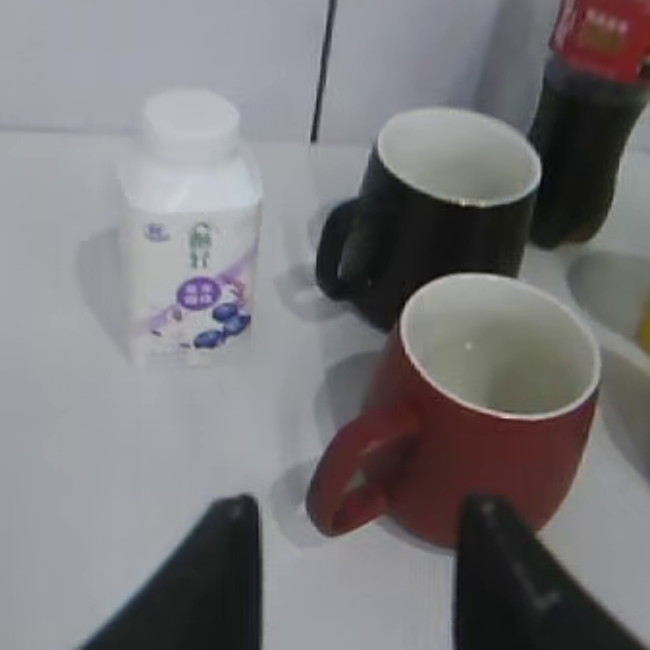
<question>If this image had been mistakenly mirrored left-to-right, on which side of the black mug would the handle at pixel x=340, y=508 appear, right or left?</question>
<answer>right</answer>
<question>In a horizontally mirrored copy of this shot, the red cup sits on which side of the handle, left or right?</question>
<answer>left</answer>
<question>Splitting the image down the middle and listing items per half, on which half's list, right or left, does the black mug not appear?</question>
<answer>left</answer>
